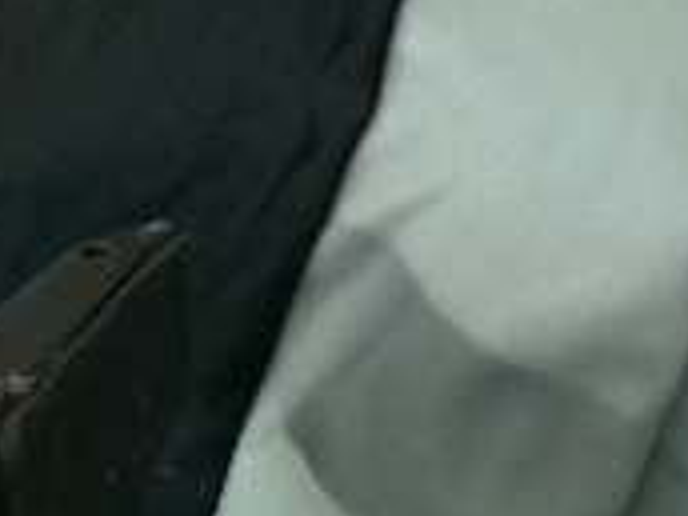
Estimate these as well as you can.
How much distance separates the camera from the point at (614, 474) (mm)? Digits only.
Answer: 94
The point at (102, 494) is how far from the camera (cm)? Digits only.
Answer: 8.0
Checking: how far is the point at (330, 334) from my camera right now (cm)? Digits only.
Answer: 11.2
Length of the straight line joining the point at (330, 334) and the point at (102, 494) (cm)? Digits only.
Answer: 4.0
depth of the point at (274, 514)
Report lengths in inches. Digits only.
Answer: 4.4
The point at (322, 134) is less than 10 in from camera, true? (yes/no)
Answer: yes
